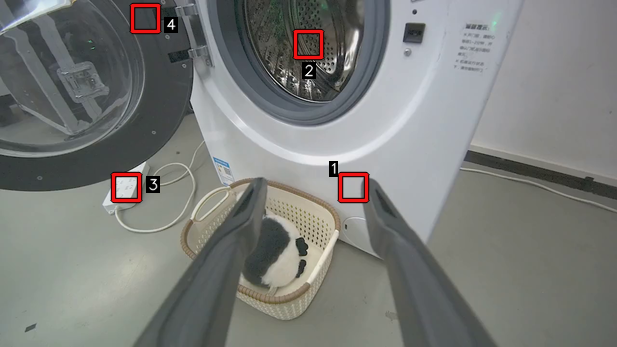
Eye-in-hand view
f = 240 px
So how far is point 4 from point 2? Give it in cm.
41.3
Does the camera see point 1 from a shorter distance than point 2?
Yes
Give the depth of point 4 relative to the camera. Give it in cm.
39.9
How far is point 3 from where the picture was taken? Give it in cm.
81.0
